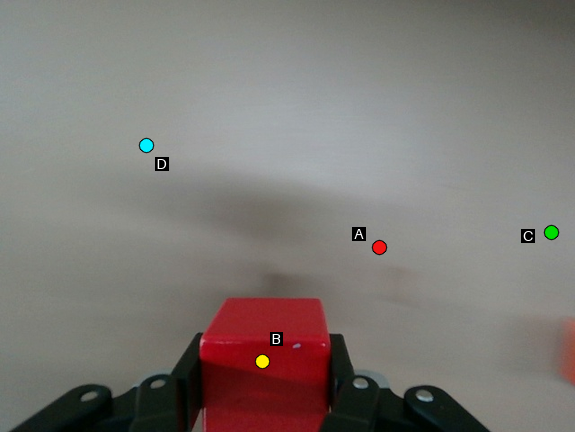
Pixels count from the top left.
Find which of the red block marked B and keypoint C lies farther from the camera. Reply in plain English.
Keypoint C is the farther one.
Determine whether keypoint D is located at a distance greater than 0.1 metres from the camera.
Yes.
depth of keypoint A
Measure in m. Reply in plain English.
It's 0.270 metres away.
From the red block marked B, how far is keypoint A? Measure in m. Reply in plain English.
Estimated: 0.164 metres.
